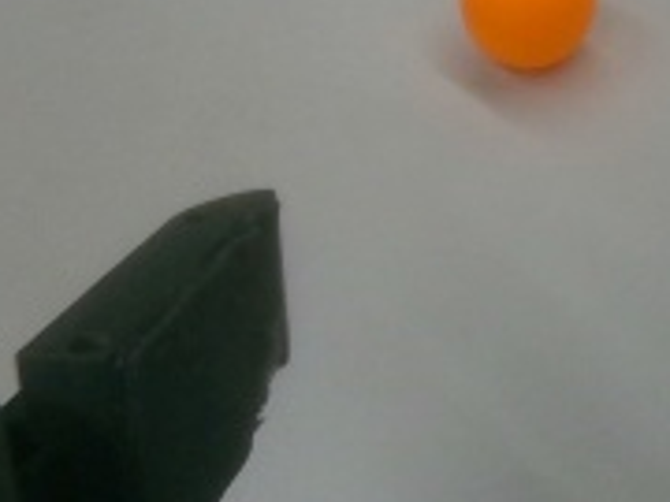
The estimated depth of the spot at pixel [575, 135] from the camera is 226 millimeters.
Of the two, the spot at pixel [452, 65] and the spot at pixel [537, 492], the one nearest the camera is the spot at pixel [537, 492].
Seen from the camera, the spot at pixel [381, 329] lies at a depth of 206 millimeters.
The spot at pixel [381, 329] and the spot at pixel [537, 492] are 55 millimeters apart.
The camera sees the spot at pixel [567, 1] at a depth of 214 millimeters.
